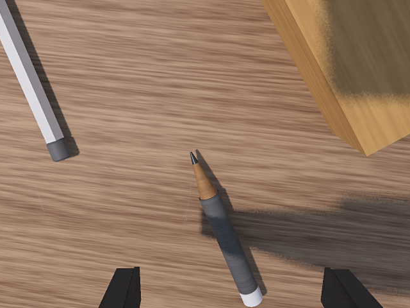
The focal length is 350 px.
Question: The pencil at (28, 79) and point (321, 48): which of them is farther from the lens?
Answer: The pencil at (28, 79) is the farther one.

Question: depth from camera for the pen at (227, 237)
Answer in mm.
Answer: 172 mm from the camera.

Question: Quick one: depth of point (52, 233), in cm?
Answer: Maybe 18.5 cm.

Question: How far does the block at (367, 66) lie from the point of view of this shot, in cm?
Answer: Estimated at 12.2 cm.

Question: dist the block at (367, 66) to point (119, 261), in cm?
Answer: ~15.0 cm

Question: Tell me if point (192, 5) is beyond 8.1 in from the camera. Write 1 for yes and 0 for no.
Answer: 0

